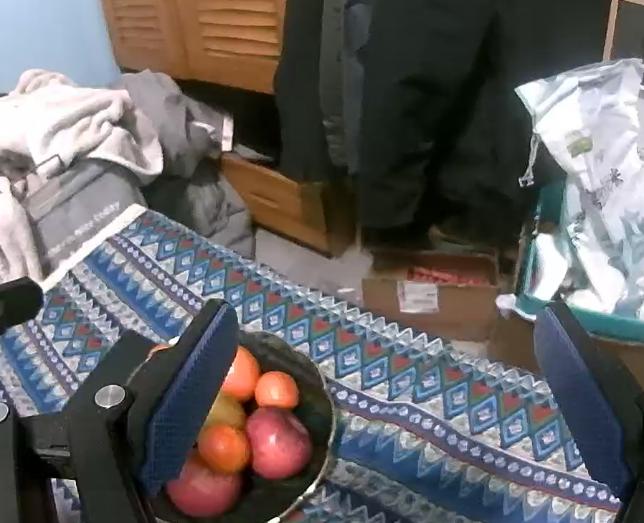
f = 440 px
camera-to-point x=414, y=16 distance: 19.4 in
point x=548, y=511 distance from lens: 13.4 in
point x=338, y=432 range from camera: 17.4 in
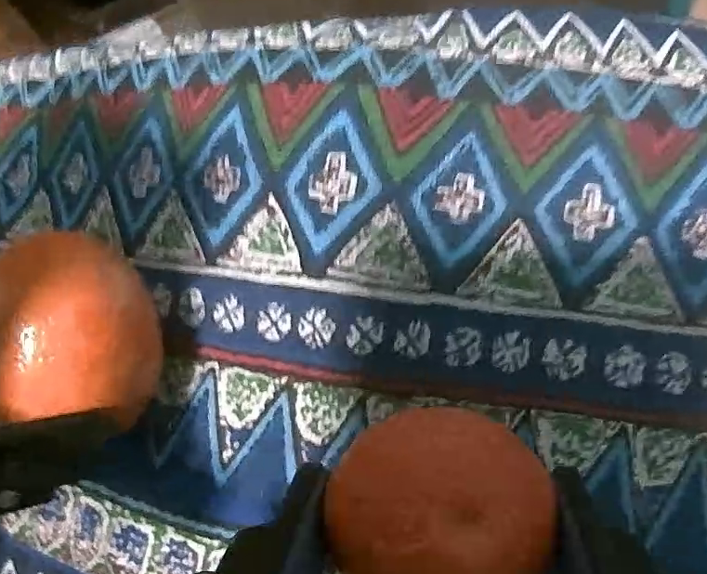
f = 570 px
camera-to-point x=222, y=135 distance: 6.8 in
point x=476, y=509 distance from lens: 3.3 in
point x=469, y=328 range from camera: 6.0 in
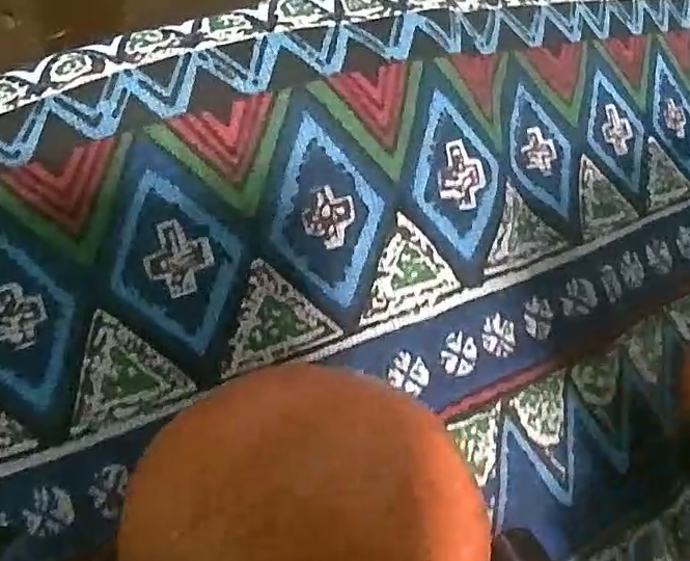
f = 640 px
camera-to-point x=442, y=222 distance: 6.1 in
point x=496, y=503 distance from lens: 5.9 in
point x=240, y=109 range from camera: 5.3 in
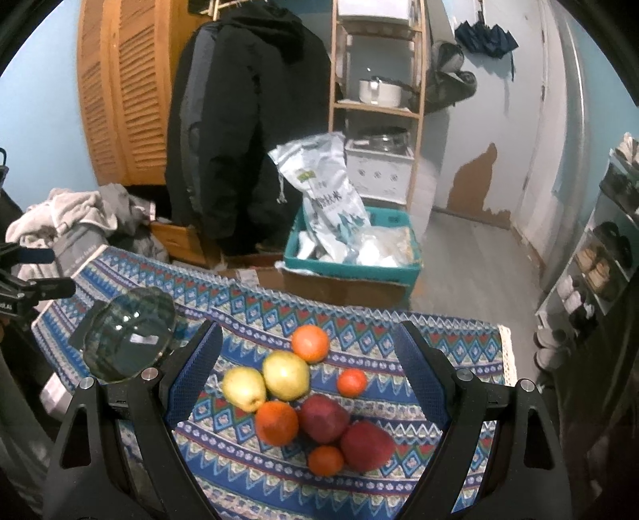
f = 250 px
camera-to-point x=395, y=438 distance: 11.0 in
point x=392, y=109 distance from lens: 24.9 in
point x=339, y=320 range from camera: 16.8 in
